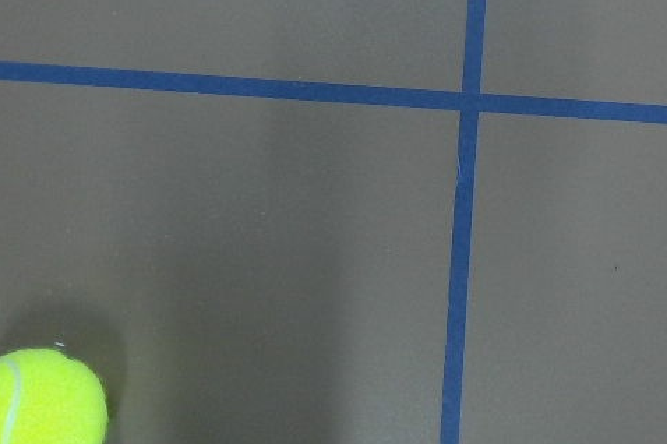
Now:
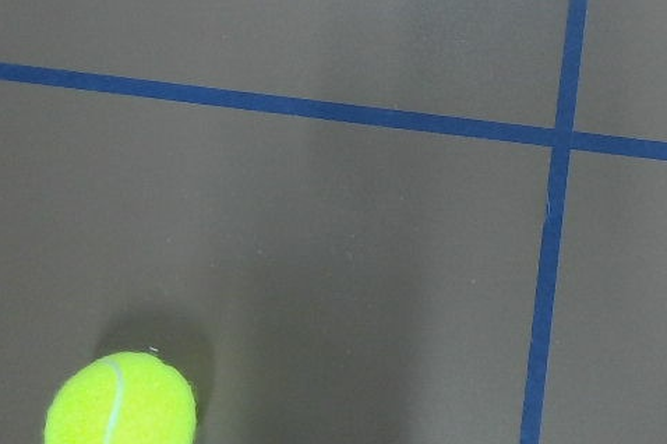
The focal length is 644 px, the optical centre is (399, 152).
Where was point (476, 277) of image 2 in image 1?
[391, 246]
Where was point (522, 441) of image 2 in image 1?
[445, 406]
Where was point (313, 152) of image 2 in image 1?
[216, 130]
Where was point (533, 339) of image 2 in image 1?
[451, 304]
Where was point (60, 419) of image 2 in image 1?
out of view
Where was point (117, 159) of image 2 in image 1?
[7, 149]
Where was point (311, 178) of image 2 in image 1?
[216, 156]
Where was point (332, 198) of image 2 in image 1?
[239, 176]
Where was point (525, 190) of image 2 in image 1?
[435, 156]
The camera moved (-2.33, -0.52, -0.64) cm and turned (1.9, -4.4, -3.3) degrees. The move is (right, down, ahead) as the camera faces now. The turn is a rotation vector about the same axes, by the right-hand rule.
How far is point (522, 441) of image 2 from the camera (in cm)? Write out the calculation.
Match in image 1: (445, 406)
Lens distortion: small
Without the rotation = (445, 406) rotated by (-1.9, 4.4, 3.3) degrees = (480, 437)
Disparity in x = 480 - 522 = -42 px
Pixels from centre = 480 - 399 = 81 px
Depth = (focal length × move right - pixels from centre × move ahead) / disparity = (644 × (-2.33) - 81 × (-0.64)) / (-42) = (-1500.52 - (-51.84)) / (-42) = -1448.68 / (-42) = 34.5 cm
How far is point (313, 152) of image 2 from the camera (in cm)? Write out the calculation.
Match in image 1: (216, 130)
Lens distortion: small
Without the rotation = (216, 130) rotated by (-1.9, 4.4, 3.3) degrees = (269, 143)
Disparity in x = 269 - 313 = -44 px
Pixels from centre = 269 - 399 = -130 px
Depth = (focal length × move right - pixels from centre × move ahead) / disparity = (644 × (-2.33) - (-130) × (-0.64)) / (-44) = (-1500.52 - 83.2) / (-44) = -1583.72 / (-44) = 36.0 cm
